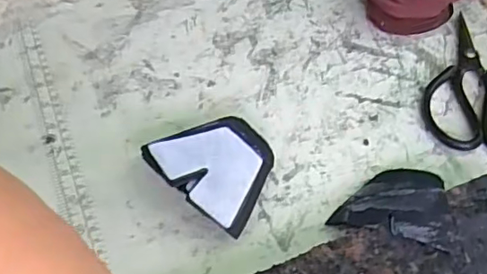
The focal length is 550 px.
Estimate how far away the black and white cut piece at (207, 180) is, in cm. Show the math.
Endpoints: (141, 146), (240, 234)
Actual size ≈ 10.0 cm
Size in the image = sqrt((240 - 141)^2 + (234 - 146)^2) = 132 px
Depth = focal length * actual size / size in the image = 550 * 10.0 / 132 = 41.7 cm
